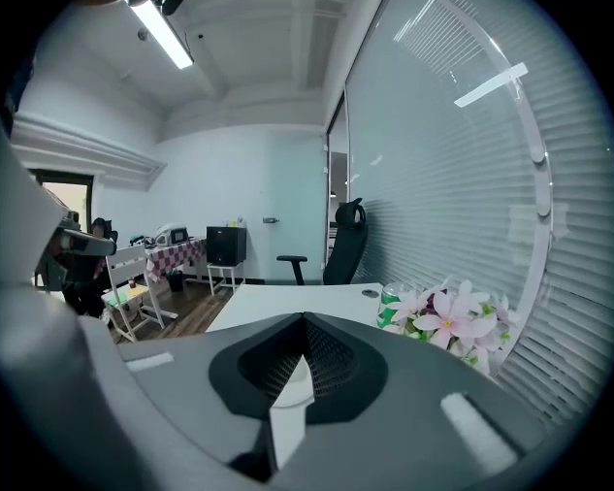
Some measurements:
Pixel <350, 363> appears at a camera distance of 6.5 centimetres.
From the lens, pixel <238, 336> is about 7.0 centimetres away.
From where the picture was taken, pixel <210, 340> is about 6.6 centimetres away.
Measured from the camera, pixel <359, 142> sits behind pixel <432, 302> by 72.4 centimetres.
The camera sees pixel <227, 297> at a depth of 181.6 centimetres.
